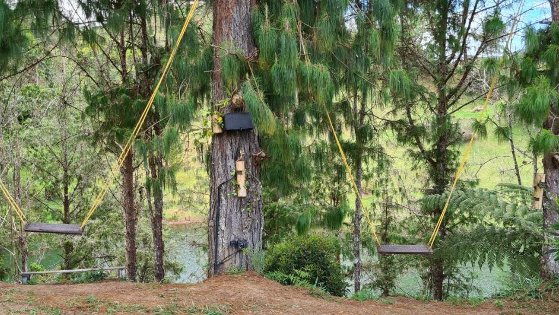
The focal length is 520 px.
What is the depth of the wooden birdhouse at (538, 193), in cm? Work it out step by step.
Edges: (539, 172), (536, 208)
Real size ≈ 32.1 cm
Size in pixels = √((539 - 536)² + (208 - 172)²) = 36 px
Depth = focal length · real size / size in pixels = 520 · 32.1 / 36 = 463.7 cm
